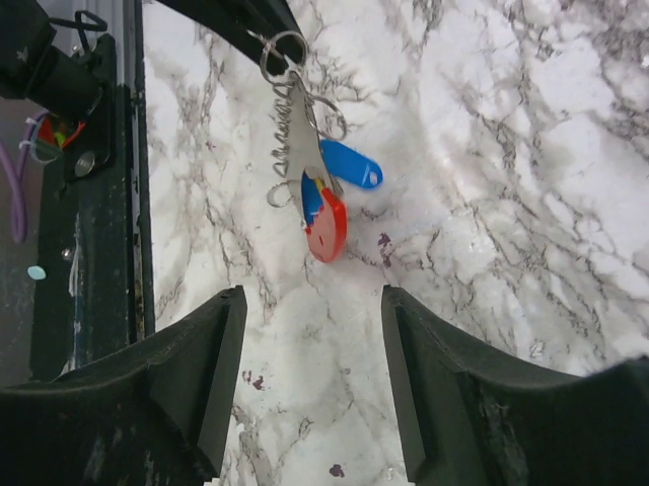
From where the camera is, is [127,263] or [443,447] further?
[127,263]

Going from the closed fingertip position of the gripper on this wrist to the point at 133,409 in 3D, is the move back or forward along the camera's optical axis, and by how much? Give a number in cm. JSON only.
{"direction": "back", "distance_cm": 8.4}

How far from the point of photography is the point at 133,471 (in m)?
0.07

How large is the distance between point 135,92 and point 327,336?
14.73 inches

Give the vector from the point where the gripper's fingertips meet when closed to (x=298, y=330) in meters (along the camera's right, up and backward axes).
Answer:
(-0.015, -0.041, -0.136)

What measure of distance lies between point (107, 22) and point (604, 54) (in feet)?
1.84

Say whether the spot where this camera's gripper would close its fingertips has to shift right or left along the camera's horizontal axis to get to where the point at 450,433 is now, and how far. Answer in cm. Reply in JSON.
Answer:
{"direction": "right", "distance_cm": 2.7}

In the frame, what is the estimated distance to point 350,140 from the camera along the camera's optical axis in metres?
0.31

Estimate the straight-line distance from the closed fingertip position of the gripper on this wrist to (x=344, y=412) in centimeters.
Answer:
14.0

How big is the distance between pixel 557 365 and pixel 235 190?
0.882 feet

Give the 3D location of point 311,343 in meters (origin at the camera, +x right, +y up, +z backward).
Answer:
(-0.011, -0.069, -0.278)

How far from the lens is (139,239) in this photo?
38.4cm

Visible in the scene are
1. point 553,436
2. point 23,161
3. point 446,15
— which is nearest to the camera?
point 553,436

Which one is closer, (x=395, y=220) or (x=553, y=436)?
(x=553, y=436)

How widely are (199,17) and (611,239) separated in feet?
0.79

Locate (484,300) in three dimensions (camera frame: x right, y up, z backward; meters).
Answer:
(0.096, -0.033, -0.242)

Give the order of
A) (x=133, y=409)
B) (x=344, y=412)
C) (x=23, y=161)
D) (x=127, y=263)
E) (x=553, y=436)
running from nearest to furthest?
(x=553, y=436) < (x=133, y=409) < (x=344, y=412) < (x=127, y=263) < (x=23, y=161)

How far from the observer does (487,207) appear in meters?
0.26

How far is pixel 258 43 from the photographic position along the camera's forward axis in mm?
168

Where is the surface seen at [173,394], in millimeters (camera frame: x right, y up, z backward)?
(-32, -31, -82)

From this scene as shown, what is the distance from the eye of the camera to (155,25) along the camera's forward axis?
18.56 inches

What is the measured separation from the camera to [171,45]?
44.6 centimetres

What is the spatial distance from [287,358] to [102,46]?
1.522 ft

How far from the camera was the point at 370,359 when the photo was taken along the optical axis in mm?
259

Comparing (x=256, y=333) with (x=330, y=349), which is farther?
(x=256, y=333)

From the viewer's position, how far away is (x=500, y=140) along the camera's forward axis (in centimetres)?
26.6
